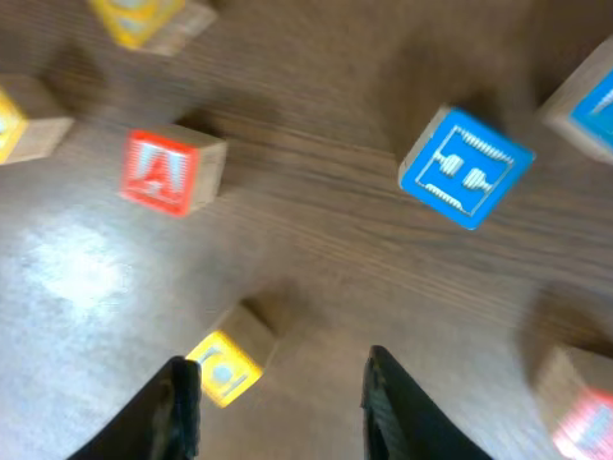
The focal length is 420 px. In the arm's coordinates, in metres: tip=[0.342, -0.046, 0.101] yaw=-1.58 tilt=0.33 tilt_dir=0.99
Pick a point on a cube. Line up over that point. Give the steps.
Cube: at (174, 155)
Where the gripper would land: (327, 245)
Offset right in the image: about -0.058 m
Offset up in the image: about 0.041 m
Image right, in the arm's axes = (cos(yaw), sin(yaw)) = (cos(-1.58), sin(-1.58)) = (-0.009, -1.000)
Image up, in the arm's axes = (-sin(yaw), cos(yaw)) = (1.000, -0.009)
Move = offset right * image right + offset up * image up = -0.058 * (-0.009, -1.000) + 0.041 * (1.000, -0.009) = (0.042, 0.058) m
Target = tip + move = (0.342, -0.046) + (0.042, 0.058) = (0.384, 0.012) m
Distance to move = sqrt(0.042^2 + 0.058^2) = 0.072 m
Lined up to begin with (within 0.02 m)? 0.072 >= 0.02, so no
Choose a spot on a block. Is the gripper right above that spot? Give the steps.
Block: at (464, 165)
Where the gripper would land: (327, 245)
Offset right in the image: about 0.048 m
Offset up in the image: about 0.042 m
Image right, in the arm's axes = (cos(yaw), sin(yaw)) = (cos(-1.58), sin(-1.58)) = (-0.009, -1.000)
Image up, in the arm's axes = (-sin(yaw), cos(yaw)) = (1.000, -0.009)
Move = offset right * image right + offset up * image up = 0.048 * (-0.009, -1.000) + 0.042 * (1.000, -0.009) = (0.042, -0.048) m
Target = tip + move = (0.342, -0.046) + (0.042, -0.048) = (0.384, -0.094) m
Distance to move = sqrt(0.042^2 + (-0.048)^2) = 0.064 m
Lined up (within 0.02 m)? 0.064 >= 0.02, so no
